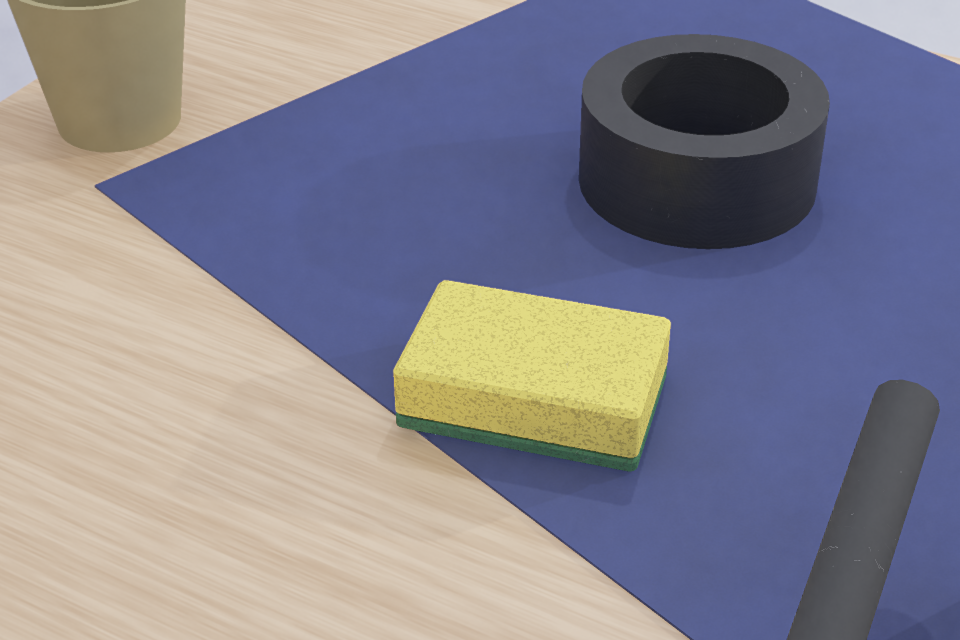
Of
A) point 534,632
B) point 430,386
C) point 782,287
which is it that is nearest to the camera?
point 534,632

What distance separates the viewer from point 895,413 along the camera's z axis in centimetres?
51.7

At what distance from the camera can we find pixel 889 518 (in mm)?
493

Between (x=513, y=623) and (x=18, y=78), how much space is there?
241.8 cm

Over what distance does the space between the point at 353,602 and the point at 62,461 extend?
136 millimetres

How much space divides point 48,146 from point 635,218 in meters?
0.29

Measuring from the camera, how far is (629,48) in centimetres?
76.1

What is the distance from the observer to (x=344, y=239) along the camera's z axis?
0.72 meters

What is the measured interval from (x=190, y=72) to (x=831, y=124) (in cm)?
33.4

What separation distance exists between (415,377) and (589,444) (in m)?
0.07

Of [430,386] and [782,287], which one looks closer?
[430,386]

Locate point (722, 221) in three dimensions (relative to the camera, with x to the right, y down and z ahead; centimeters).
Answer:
(10.7, -4.3, 70.4)

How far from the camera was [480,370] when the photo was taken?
60.2 centimetres

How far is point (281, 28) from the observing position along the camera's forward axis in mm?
885

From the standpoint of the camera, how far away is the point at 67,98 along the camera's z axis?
0.76 meters

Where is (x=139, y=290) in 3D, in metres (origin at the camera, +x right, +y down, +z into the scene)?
(-0.148, -0.013, 0.694)

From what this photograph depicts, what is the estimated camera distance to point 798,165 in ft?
2.31

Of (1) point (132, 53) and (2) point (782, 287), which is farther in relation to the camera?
(1) point (132, 53)

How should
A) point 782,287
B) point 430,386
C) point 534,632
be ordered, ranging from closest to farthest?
point 534,632
point 430,386
point 782,287

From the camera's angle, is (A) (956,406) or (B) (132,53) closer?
(A) (956,406)

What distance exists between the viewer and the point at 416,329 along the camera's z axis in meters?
0.62

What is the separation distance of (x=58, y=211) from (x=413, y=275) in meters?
0.17

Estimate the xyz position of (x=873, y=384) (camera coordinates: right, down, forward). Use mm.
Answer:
(157, 26, 639)
